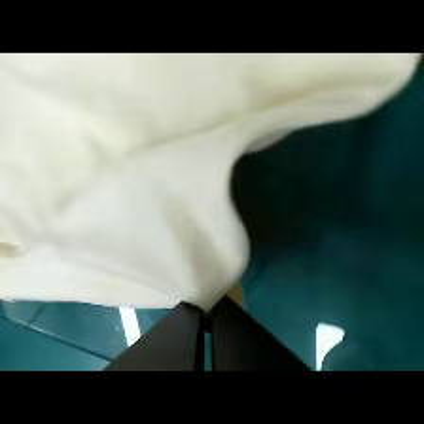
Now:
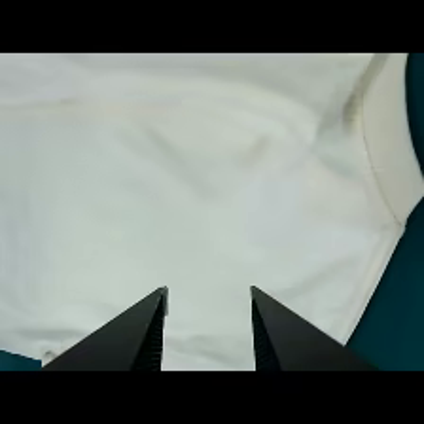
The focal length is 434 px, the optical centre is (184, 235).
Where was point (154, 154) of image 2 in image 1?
out of view
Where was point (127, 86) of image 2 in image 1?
out of view
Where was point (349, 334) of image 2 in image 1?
out of view
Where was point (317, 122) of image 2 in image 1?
out of view
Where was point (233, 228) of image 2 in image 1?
out of view
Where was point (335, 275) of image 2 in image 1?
out of view
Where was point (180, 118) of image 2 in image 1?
out of view
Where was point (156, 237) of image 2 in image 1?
out of view
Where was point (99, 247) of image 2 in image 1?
out of view
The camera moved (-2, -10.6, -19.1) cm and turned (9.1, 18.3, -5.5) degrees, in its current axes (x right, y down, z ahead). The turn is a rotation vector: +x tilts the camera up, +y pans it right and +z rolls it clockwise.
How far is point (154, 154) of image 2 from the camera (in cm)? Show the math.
In image 1: out of view, so can't triangulate
Depth by eye ≈ 28.7 cm
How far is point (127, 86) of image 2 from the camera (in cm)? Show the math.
In image 1: out of view, so can't triangulate
Depth by eye ≈ 27.7 cm
